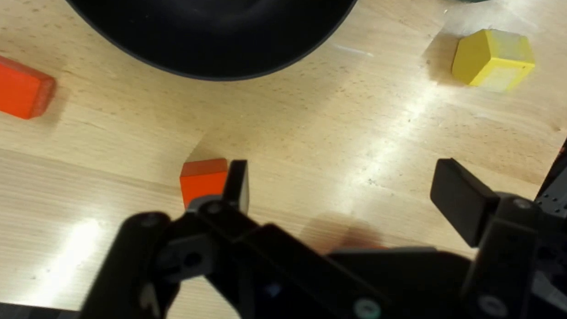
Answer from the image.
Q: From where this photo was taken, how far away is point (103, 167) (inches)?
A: 9.8 in.
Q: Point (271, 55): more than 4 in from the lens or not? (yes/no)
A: Yes
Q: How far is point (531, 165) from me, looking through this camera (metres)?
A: Roughly 0.326 m.
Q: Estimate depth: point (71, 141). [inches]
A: Roughly 9.4 in from the viewpoint.
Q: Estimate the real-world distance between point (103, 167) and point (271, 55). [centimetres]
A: It comes to 14.9 cm.
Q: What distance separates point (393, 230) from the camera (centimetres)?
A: Maybe 31.7 cm.
